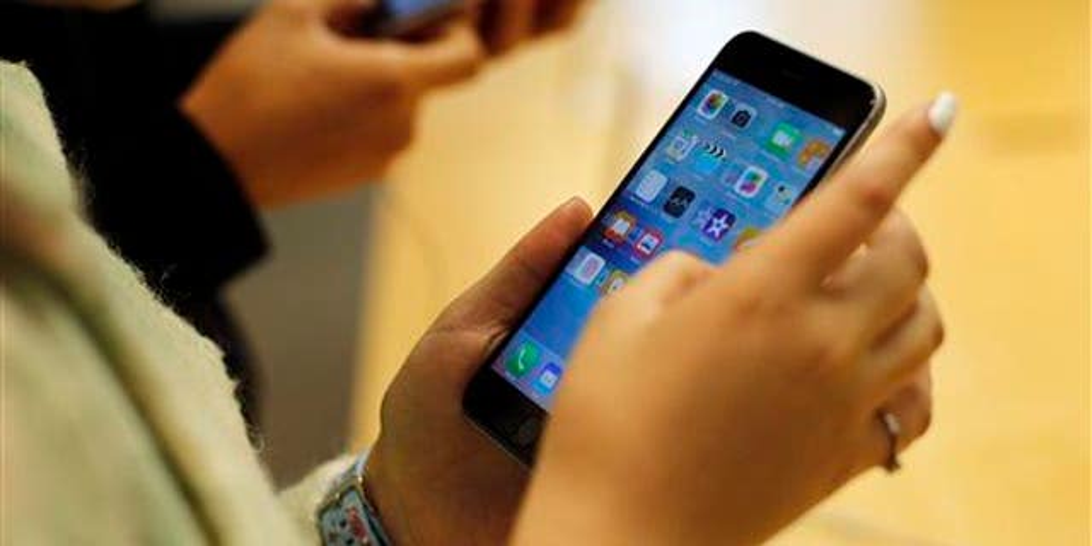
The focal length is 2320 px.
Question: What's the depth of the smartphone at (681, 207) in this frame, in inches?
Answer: 24.6

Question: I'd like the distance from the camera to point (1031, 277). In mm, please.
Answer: 873

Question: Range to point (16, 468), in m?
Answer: 0.496

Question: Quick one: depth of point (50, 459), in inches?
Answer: 19.7

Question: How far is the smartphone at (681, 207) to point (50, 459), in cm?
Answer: 19.9

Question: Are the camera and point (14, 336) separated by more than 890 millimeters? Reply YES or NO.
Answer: NO.

